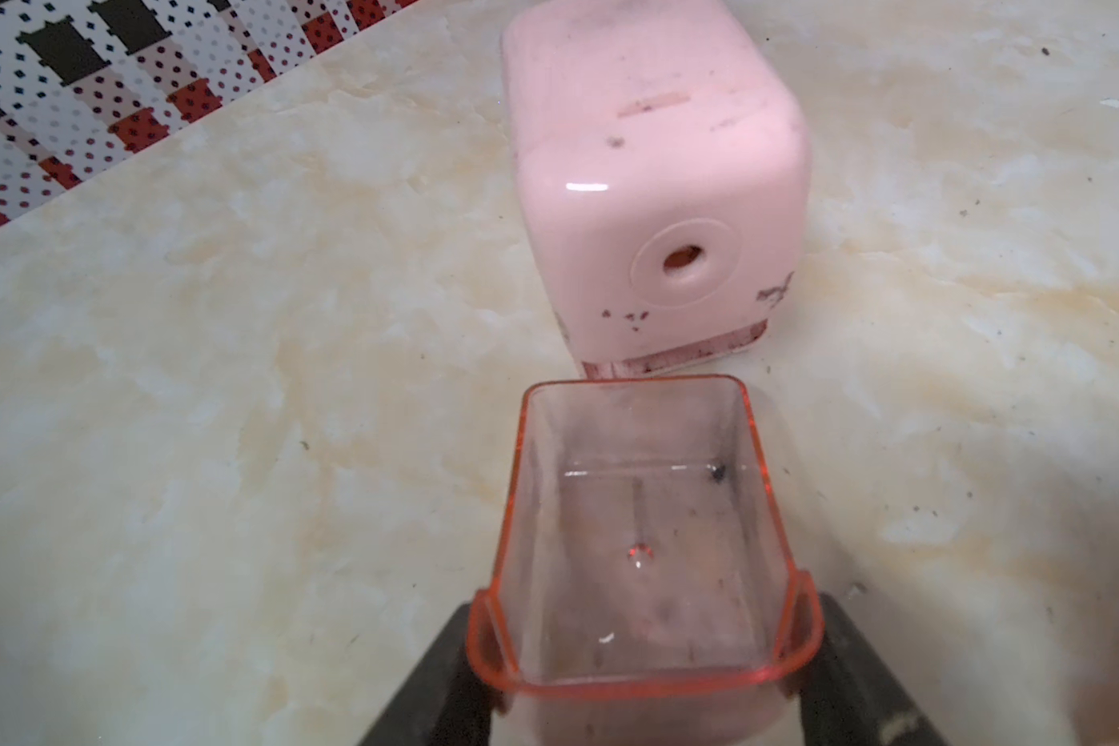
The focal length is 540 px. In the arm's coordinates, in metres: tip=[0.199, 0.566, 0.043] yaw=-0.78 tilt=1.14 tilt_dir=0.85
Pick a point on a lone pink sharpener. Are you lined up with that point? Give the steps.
Lone pink sharpener: at (647, 182)
Going straight down, the gripper lands at: (660, 674)
Gap right in the picture ≈ 0.007 m (as if seen from straight overhead; perspective puts the point's pixel left of the landing spot)
Gap up in the picture ≈ 0.059 m
Picture right, in the arm's axes = (cos(yaw), sin(yaw)) = (cos(-0.78), sin(-0.78)) = (0.711, -0.703)
Picture up, in the arm's axes = (-sin(yaw), cos(yaw)) = (0.703, 0.711)
Move = gap right × picture right + gap up × picture up = 0.007 × (0.711, -0.703) + 0.059 × (0.703, 0.711) = (0.046, 0.037) m
Goal = tip + move = (0.199, 0.566) + (0.046, 0.037) = (0.245, 0.603) m
Distance to move = √(0.046² + 0.037²) = 0.059 m
Lined up (within 0.02 m)? 0.059 ≥ 0.02, so no
